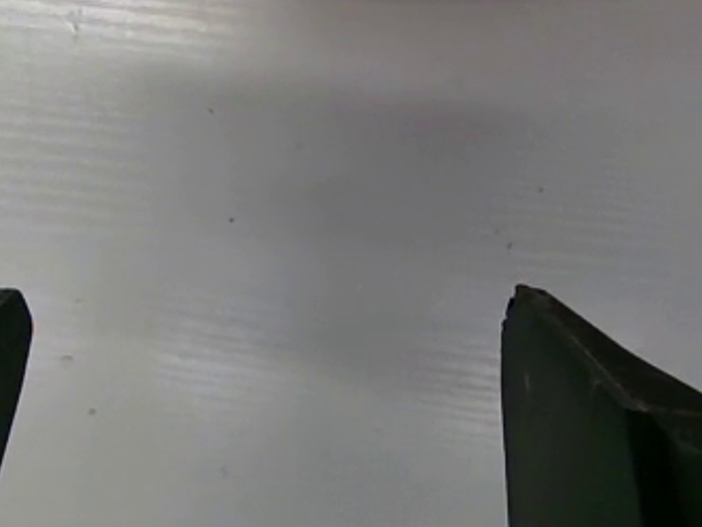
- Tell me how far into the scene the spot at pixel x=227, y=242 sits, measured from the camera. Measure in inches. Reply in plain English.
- Measured from the camera, the spot at pixel x=227, y=242 is 10.6 inches away.
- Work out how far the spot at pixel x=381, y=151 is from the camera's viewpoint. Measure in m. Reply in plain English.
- The camera is separated from the spot at pixel x=381, y=151 by 0.264 metres.
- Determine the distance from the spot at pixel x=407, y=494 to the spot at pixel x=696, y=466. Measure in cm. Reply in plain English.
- The actual distance between the spot at pixel x=407, y=494 and the spot at pixel x=696, y=466 is close to 23.9 centimetres.
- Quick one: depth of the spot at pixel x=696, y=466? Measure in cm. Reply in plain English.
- The distance from the camera to the spot at pixel x=696, y=466 is 7.4 centimetres.
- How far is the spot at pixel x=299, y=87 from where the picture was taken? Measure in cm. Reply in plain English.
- Relative to the camera, the spot at pixel x=299, y=87 sits at a depth of 25.5 centimetres.
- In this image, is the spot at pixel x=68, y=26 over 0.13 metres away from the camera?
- yes
